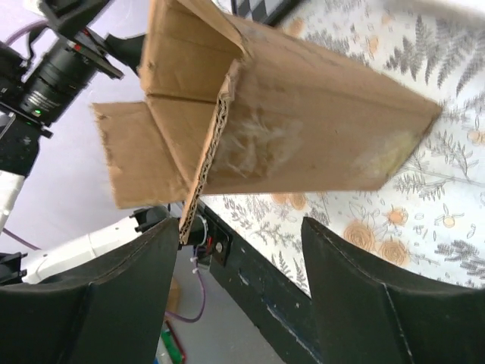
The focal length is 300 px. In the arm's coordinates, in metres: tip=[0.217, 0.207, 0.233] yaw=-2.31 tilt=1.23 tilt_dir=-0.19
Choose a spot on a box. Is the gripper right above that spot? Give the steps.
Box: at (251, 109)
Going straight down, the gripper lands at: (440, 214)
Offset right in the picture ≈ -0.002 m
Offset up in the picture ≈ 0.060 m
Picture right, in the arm's axes = (cos(yaw), sin(yaw)) = (cos(-2.31), sin(-2.31)) = (-0.674, -0.739)
Picture up, in the arm's axes = (-sin(yaw), cos(yaw)) = (0.739, -0.674)
Move = offset right × picture right + offset up × picture up = -0.002 × (-0.674, -0.739) + 0.060 × (0.739, -0.674) = (0.046, -0.039) m
Goal = tip + move = (0.217, 0.207) + (0.046, -0.039) = (0.263, 0.168) m
Length of the move = √(0.046² + (-0.039)²) = 0.060 m
Lined up (within 0.02 m)? 0.060 ≥ 0.02, so no
